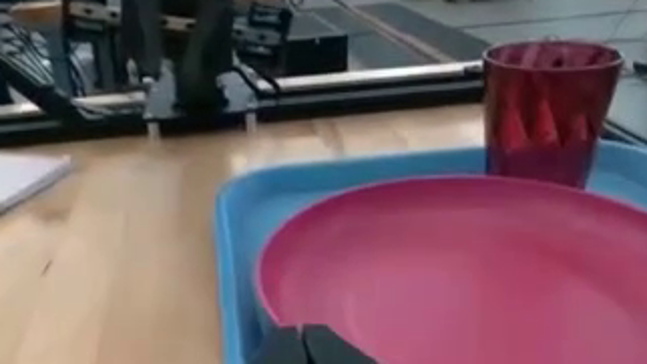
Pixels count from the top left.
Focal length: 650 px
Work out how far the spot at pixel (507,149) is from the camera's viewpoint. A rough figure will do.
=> 49 cm or so.
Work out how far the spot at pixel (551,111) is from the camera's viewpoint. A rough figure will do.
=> 47 cm or so.
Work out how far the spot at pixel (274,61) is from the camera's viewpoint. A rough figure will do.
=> 57 cm or so.
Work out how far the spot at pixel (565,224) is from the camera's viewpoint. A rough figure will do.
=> 45 cm or so.
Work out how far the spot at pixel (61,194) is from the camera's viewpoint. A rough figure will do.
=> 58 cm or so.
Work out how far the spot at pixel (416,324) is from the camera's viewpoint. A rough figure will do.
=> 37 cm or so.
